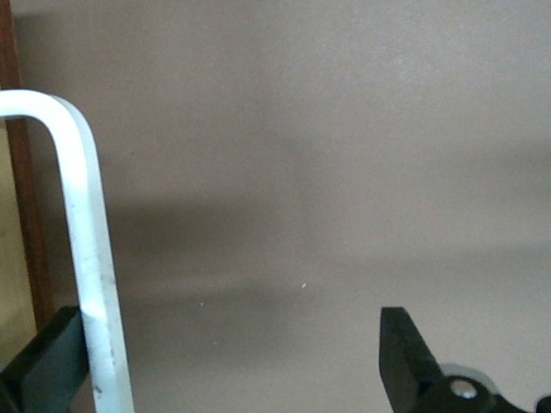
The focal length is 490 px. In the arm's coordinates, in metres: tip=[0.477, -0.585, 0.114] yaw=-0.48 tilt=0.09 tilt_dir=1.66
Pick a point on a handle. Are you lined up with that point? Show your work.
Handle: at (92, 235)
Where the gripper would land: (260, 253)
Error right in the image ≈ -0.036 m
Error up in the image ≈ 0.040 m
Image right, in the arm's axes = (cos(yaw), sin(yaw)) = (cos(-0.48), sin(-0.48)) = (0.887, -0.462)
Image up, in the arm's axes = (-sin(yaw), cos(yaw)) = (0.462, 0.887)
Move = error right × image right + error up × image up = -0.036 × (0.887, -0.462) + 0.040 × (0.462, 0.887) = (-0.013, 0.052) m
Goal = tip + move = (0.477, -0.585) + (-0.013, 0.052) = (0.464, -0.533) m
Distance to move = √((-0.013)² + 0.052²) = 0.054 m
Lined up (within 0.02 m)? 0.054 ≥ 0.02, so no
